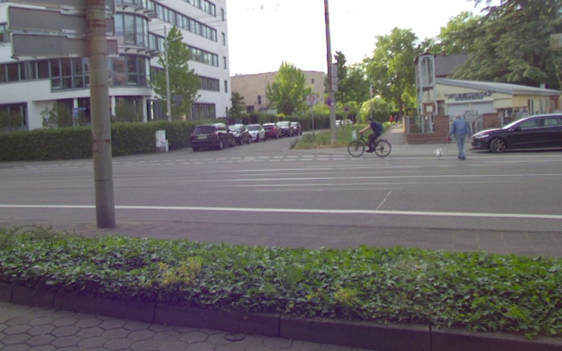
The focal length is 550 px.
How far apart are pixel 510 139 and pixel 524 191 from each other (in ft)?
43.1

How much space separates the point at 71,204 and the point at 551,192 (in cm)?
1057

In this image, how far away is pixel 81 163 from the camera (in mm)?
30138

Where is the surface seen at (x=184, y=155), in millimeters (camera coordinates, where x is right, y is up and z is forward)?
(-5807, 1157, 32779)

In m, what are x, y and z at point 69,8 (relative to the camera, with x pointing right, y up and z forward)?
(-3.51, 2.68, 8.66)

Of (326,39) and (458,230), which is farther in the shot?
(326,39)

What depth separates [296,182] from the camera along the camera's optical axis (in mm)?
15499

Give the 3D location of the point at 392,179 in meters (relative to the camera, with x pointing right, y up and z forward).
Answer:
(2.92, -0.07, 15.30)

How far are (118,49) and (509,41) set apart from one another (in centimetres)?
6991

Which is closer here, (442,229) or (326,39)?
(442,229)

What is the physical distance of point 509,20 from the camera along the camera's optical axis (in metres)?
75.2

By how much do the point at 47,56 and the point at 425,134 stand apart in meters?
24.4

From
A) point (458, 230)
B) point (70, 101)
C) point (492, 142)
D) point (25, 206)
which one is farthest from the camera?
point (70, 101)

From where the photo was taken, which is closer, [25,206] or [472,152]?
[25,206]

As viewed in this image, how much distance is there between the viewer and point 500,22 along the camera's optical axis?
2897 inches

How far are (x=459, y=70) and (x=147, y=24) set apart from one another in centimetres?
5050

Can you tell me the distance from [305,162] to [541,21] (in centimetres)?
6670

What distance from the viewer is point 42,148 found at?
31.2 m

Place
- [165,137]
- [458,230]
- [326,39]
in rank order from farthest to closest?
[165,137] → [326,39] → [458,230]

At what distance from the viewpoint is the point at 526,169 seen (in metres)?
16.4

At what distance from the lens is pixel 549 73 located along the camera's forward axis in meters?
70.7

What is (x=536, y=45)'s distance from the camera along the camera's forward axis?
233ft

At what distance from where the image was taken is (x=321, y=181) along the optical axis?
15551 millimetres
